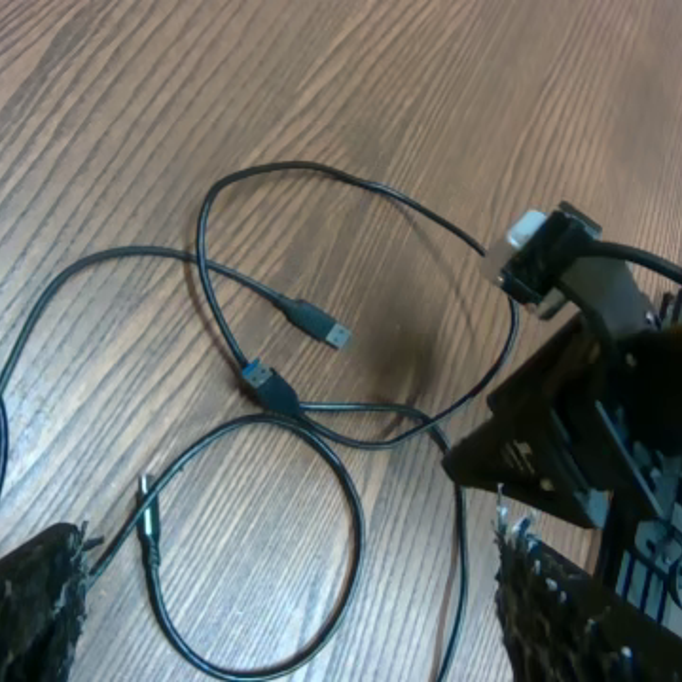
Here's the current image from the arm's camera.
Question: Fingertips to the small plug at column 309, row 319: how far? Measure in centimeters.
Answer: approx. 26.9 centimetres

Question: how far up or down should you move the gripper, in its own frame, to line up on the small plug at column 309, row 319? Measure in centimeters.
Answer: 7.4 centimetres down

